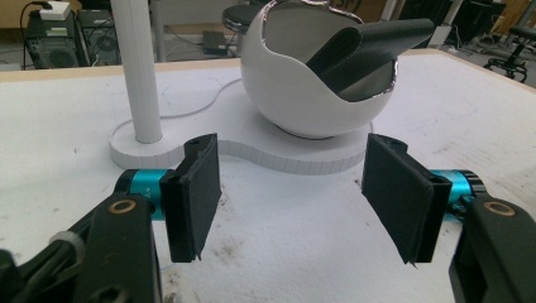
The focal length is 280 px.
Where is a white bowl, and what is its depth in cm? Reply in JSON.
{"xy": [292, 28], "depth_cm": 26.3}
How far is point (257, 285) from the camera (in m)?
0.156
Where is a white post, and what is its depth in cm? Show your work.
Position in the image: (137, 24)
Endpoints: (125, 73), (153, 68)
Apparent size = √((153 - 125)² + (73 - 68)²) = 28 px
Actual size ≈ 1.8 cm
Distance from the camera = focal length · actual size / apparent size = 280 · 1.8 / 28 = 18.0 cm
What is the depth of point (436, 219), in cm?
7.3
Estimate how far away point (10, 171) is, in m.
0.193
